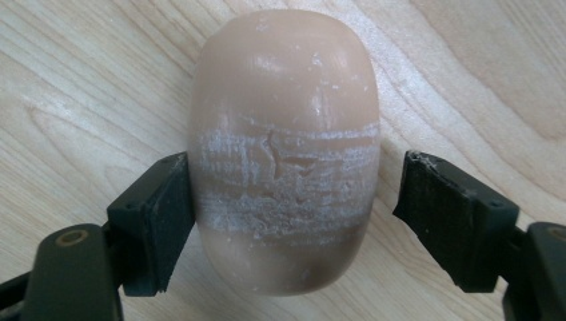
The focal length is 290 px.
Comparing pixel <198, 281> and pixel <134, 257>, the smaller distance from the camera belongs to pixel <134, 257>.
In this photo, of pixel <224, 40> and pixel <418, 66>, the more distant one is pixel <418, 66>.
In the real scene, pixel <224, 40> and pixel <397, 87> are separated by 2.4 inches, point to point.
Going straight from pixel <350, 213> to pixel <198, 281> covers 3.1 inches.
